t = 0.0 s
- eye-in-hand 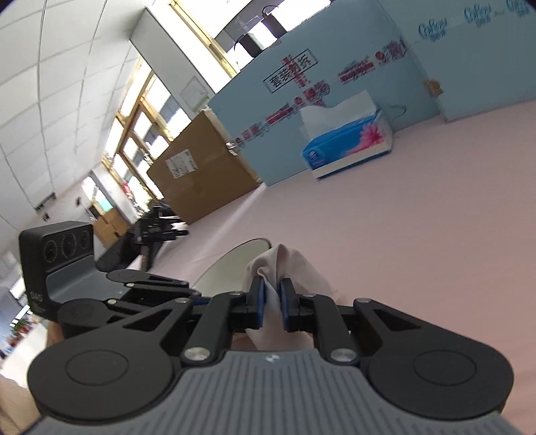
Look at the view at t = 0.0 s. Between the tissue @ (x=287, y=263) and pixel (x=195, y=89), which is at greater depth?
pixel (x=195, y=89)
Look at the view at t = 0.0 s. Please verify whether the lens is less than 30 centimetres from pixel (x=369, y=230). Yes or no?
yes
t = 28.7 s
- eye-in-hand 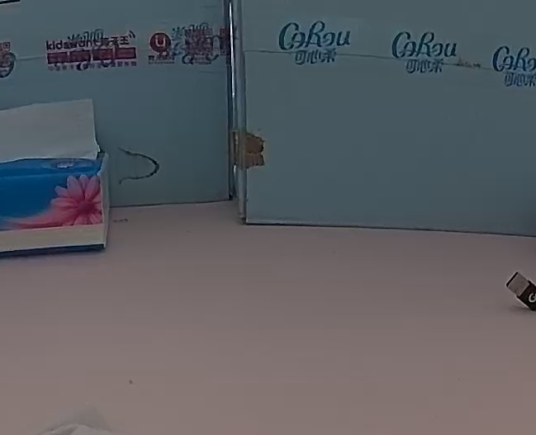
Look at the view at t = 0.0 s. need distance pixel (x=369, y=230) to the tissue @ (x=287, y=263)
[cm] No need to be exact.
13
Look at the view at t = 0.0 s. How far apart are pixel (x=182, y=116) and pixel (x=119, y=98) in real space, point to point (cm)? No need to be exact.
105
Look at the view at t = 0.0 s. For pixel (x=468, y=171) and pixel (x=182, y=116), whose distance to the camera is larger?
pixel (x=182, y=116)
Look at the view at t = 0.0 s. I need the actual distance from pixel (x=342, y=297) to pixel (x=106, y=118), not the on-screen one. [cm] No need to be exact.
406
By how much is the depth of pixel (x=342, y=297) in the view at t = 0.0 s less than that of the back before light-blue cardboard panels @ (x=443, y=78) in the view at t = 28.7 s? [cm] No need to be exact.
28
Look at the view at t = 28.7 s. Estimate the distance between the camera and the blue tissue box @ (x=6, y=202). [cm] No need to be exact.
41
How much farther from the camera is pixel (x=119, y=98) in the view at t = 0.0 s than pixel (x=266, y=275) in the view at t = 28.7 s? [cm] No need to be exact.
232
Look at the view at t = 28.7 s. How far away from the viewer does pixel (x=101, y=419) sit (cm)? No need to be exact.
26
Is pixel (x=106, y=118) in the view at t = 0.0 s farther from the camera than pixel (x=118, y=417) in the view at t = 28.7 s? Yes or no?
yes
